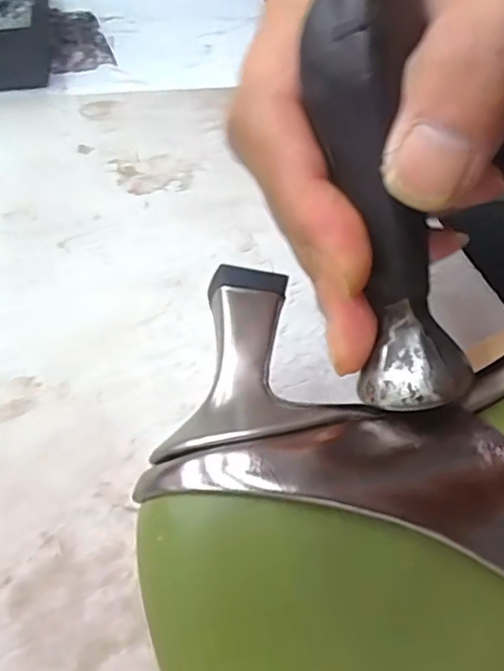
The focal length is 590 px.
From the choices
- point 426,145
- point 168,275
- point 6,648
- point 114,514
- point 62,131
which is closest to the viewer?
point 426,145

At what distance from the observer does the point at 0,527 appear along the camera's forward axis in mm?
178

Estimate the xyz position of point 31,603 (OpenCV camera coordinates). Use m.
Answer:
(-0.060, 0.074, 0.164)

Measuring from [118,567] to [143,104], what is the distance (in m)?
0.257

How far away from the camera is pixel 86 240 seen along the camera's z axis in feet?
0.856

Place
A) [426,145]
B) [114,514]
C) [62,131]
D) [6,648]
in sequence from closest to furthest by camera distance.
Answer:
[426,145]
[6,648]
[114,514]
[62,131]

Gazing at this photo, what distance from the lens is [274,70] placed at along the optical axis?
14.3cm

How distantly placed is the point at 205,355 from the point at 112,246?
7.3 centimetres

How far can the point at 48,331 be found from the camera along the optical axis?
22.6 cm

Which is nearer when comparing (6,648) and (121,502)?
(6,648)

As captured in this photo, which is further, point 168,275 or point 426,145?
point 168,275

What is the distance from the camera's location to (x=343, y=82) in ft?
0.424

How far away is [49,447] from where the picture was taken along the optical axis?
0.195 m

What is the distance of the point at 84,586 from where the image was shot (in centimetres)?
16.8

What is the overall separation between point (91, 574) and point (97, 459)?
0.120ft

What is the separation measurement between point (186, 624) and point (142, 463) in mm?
69

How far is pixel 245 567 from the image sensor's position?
0.431 feet

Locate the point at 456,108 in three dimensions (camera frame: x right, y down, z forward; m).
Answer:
(0.042, -0.047, 0.120)

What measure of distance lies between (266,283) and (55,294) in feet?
0.353

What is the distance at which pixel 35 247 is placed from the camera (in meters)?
0.256

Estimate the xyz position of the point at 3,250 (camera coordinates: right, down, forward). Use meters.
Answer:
(-0.105, -0.036, 0.255)

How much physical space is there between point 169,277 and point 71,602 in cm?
12.9
